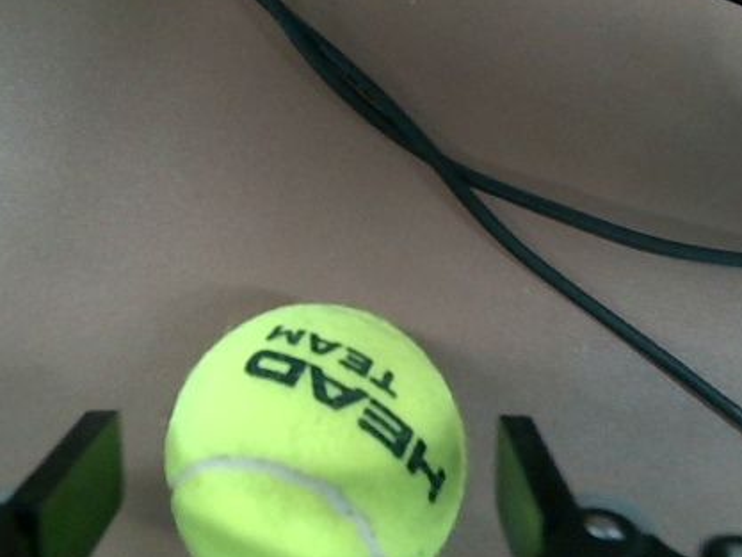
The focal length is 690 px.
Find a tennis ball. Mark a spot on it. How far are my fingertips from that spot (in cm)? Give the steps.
Where the fingertips would meet: at (314, 435), depth ≈ 16.4 cm
Tennis ball: at (317, 440), depth ≈ 12.9 cm
Forward = object depth - fingertip depth = 12.9 - 16.4 = -3.5 cm
Right of the fingertips ≈ 0.3 cm
Down from the fingertips ≈ -1.2 cm
Distance = √(forward² + right² + down²) = √((-3.5)² + 0.3² + (-1.2)²) = 3.7 cm
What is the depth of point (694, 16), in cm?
21.9
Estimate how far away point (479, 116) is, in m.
0.206
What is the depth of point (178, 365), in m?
0.186
